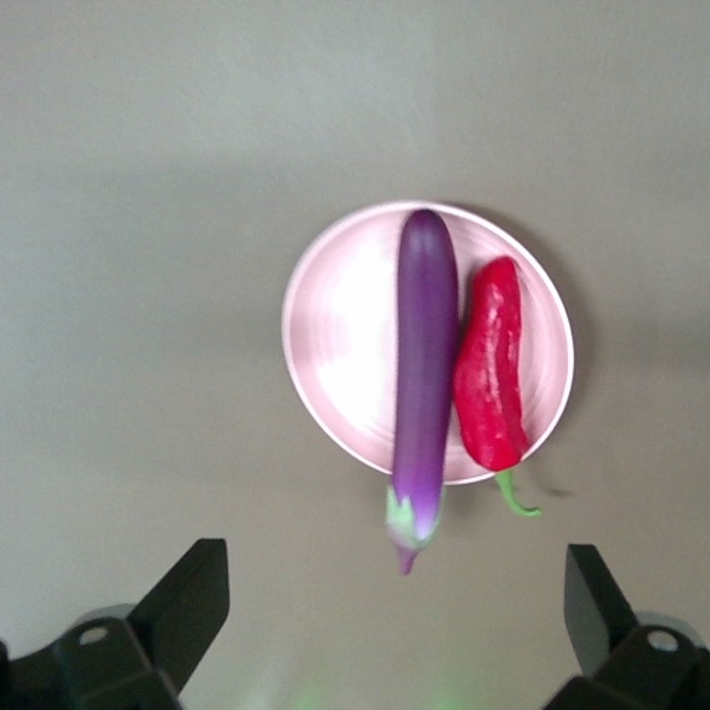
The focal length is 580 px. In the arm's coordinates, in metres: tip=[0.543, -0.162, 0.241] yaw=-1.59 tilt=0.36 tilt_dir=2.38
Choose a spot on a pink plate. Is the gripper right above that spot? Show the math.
Pink plate: pixel (333, 335)
Where the gripper would land: (495, 353)
Gap right in the picture: about -0.122 m
Gap up in the picture: about -0.007 m (measured in the arm's xy plane; from this camera angle, the point appears above the landing spot)
Picture right, in the arm's axes = (cos(yaw), sin(yaw)) = (cos(-1.59), sin(-1.59)) = (-0.019, -1.000)
Picture up, in the arm's axes = (-sin(yaw), cos(yaw)) = (1.000, -0.019)
Move = gap right * picture right + gap up * picture up = -0.122 * (-0.019, -1.000) + (-0.007) * (1.000, -0.019) = (-0.005, 0.122) m
Goal = tip + move = (0.543, -0.162) + (-0.005, 0.122) = (0.538, -0.040) m
Length of the move = sqrt((-0.005)^2 + 0.122^2) = 0.122 m
Lined up (within 0.02 m)? 0.122 >= 0.02, so no
